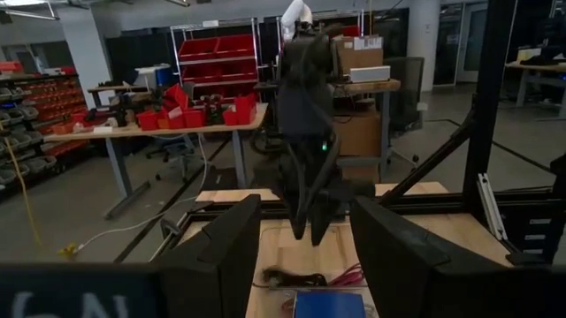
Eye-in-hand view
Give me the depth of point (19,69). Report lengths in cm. 369.7 cm.
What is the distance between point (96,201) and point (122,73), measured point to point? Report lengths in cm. 273.7 cm.
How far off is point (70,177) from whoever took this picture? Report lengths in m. 3.748 m.
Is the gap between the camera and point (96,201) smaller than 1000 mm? No.
